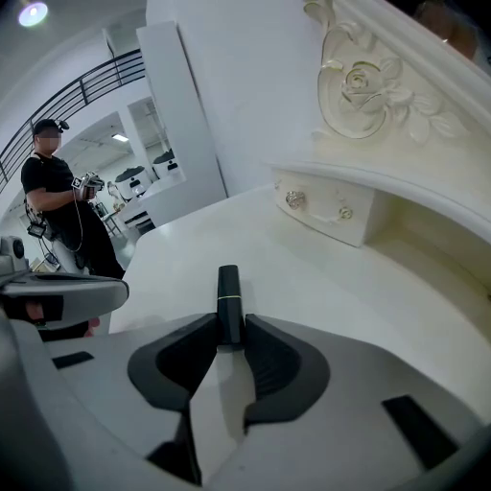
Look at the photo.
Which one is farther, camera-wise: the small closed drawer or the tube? The small closed drawer
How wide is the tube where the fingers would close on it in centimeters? 2.1 centimetres
